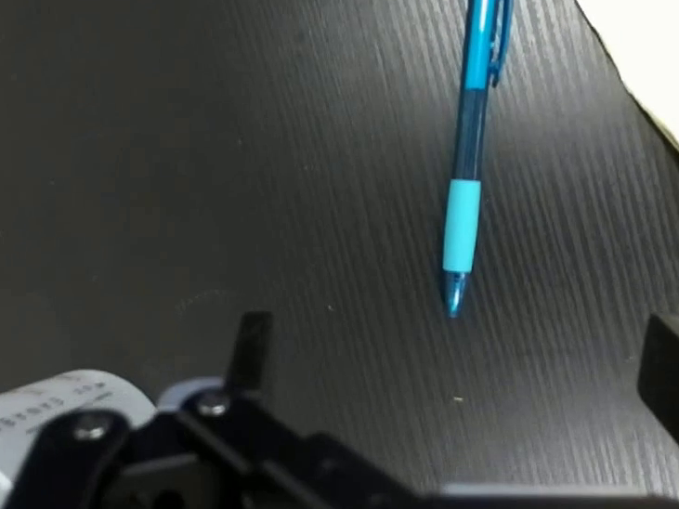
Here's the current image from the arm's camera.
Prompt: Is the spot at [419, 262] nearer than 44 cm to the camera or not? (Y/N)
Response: Y.

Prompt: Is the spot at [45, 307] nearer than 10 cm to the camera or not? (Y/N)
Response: N.

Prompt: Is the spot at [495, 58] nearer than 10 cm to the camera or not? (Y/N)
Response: N.

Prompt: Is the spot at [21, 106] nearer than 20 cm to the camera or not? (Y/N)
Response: N.

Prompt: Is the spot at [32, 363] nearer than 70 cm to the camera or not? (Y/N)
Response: Y.

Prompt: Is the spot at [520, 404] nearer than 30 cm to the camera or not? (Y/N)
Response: Y.

